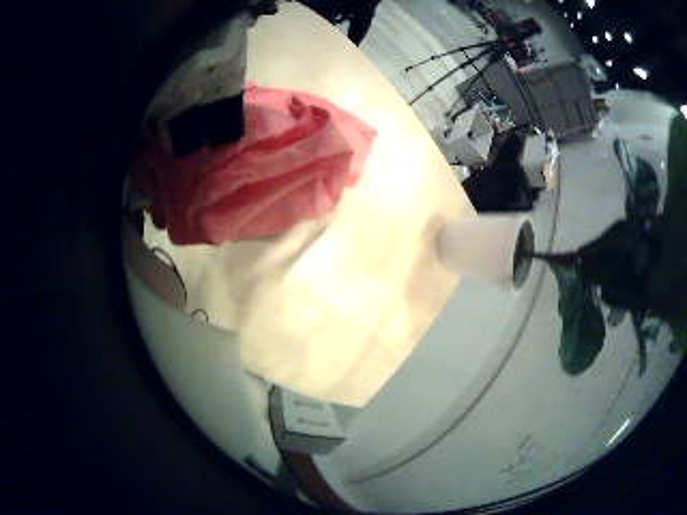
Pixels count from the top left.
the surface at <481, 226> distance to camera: 36.0 centimeters
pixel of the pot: <490, 247>
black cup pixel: black cup not found
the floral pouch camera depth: no floral pouch visible
